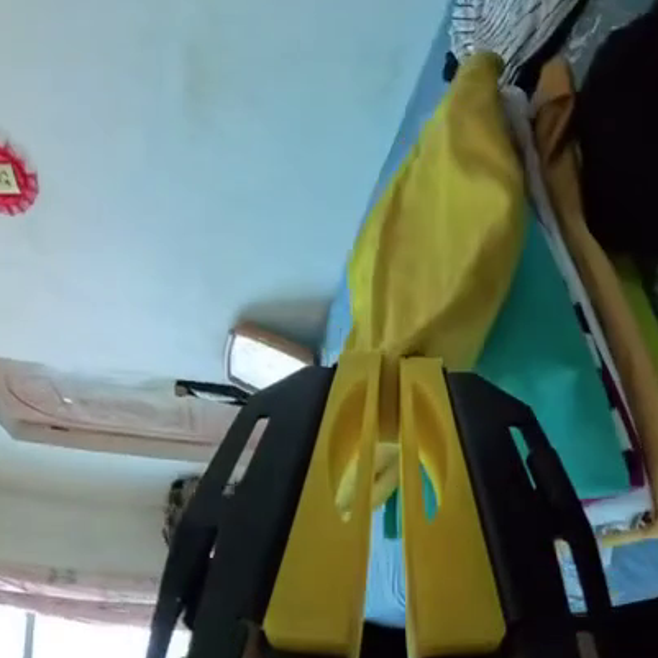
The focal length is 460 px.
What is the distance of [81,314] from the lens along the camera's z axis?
205.6 centimetres

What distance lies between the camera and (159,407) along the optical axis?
10.067ft

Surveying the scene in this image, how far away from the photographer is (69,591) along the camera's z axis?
12.094 ft

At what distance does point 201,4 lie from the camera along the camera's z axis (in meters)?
0.984

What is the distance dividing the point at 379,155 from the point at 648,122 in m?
1.175

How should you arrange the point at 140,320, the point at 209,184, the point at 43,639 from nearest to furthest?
the point at 209,184 → the point at 140,320 → the point at 43,639

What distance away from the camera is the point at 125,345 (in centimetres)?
228.0

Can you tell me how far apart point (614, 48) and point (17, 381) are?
137.28 inches

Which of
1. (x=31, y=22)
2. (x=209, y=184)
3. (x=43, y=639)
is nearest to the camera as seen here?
(x=31, y=22)

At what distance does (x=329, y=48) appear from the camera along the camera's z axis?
1.086m

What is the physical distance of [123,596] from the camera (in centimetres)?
377.7

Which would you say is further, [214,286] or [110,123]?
[214,286]

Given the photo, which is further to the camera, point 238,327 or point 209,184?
point 238,327

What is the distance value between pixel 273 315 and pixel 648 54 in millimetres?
1885

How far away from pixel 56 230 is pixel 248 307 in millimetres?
862

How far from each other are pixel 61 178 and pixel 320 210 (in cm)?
91.9

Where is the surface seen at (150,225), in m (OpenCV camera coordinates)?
(-0.660, -0.382, 1.631)

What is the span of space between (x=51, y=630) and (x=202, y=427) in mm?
3004

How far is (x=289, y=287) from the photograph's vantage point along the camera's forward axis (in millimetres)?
1917

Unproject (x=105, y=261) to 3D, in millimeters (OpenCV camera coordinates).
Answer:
(-911, -282, 1781)

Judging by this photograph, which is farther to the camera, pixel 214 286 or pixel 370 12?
pixel 214 286

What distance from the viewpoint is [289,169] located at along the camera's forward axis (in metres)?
1.433

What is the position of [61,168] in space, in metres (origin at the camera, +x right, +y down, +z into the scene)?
(-0.917, -0.553, 1.407)
